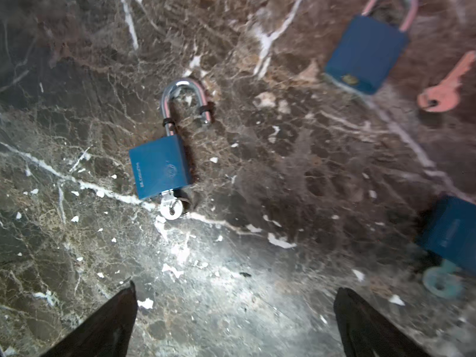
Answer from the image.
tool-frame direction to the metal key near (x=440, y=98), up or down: up
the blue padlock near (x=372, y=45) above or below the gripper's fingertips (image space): above
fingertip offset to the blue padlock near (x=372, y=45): 9.1 centimetres to the right; 10.5 centimetres up; 9.0 centimetres forward
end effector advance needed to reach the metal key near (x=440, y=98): 7.6 centimetres
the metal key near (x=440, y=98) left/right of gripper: right
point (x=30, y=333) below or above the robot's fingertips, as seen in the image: below
